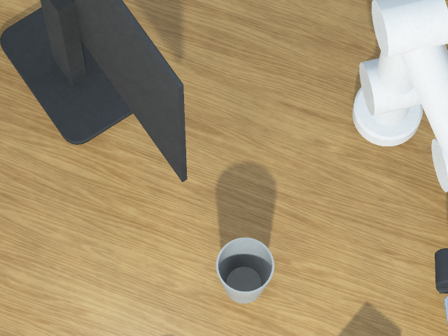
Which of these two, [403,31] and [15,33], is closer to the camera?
[403,31]

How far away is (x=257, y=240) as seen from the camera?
2354mm

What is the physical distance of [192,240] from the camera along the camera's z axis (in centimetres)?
245.9

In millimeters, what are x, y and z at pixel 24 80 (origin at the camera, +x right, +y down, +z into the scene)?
(-298, -131, 2529)

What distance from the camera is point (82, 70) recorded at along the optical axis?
2493mm

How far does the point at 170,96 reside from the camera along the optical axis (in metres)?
2.07

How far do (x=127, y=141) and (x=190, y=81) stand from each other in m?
0.13

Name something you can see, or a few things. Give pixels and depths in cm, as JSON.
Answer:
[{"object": "cup", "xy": [244, 269], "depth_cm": 244.1}]

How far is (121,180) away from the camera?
2487 mm

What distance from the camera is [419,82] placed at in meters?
2.25

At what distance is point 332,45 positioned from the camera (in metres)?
2.56

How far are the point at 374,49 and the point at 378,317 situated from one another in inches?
16.39

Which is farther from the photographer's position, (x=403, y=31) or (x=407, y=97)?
(x=407, y=97)

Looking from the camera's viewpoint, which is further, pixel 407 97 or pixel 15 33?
pixel 15 33

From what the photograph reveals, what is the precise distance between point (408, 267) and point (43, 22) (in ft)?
2.17

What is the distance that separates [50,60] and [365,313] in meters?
0.60

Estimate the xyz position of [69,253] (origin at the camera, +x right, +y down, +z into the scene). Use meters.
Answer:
(-0.224, 0.123, 2.451)

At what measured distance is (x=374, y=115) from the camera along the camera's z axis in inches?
94.48
